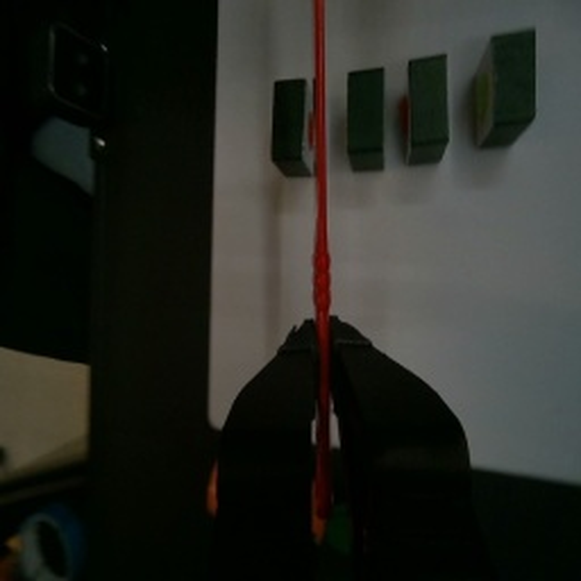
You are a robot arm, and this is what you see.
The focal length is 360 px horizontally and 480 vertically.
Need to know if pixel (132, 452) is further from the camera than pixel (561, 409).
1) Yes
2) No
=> 1) Yes
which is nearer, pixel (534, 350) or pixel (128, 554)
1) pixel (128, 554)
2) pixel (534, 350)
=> 2) pixel (534, 350)
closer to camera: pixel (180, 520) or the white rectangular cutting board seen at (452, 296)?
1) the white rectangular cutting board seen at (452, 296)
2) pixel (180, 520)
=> 1) the white rectangular cutting board seen at (452, 296)
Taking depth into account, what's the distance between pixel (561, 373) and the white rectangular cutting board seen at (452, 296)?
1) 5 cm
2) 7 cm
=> 2) 7 cm
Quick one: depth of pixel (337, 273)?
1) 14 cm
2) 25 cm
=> 2) 25 cm
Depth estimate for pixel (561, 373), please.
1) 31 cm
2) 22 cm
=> 2) 22 cm
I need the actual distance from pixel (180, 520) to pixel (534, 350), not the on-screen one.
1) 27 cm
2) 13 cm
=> 1) 27 cm
